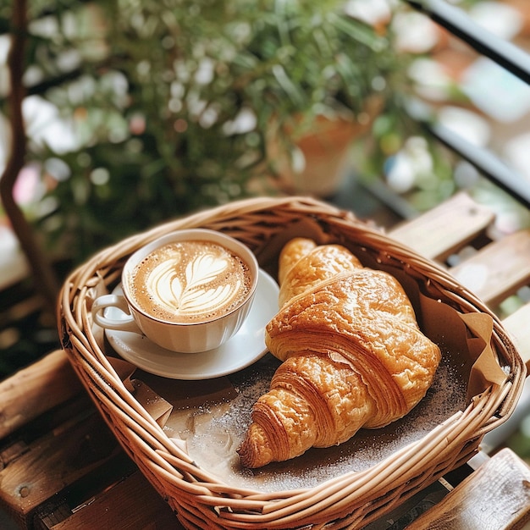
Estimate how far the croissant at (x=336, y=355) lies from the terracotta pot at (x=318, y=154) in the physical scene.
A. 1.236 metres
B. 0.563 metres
B
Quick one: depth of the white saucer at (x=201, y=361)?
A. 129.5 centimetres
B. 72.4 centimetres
B
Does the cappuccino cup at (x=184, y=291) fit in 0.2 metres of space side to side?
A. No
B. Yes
B
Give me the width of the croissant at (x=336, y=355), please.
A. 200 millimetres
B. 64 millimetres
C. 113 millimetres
C
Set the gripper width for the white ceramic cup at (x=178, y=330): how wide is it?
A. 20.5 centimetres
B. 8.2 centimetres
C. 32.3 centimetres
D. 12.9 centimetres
B
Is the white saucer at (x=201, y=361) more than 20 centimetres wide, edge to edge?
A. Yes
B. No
B
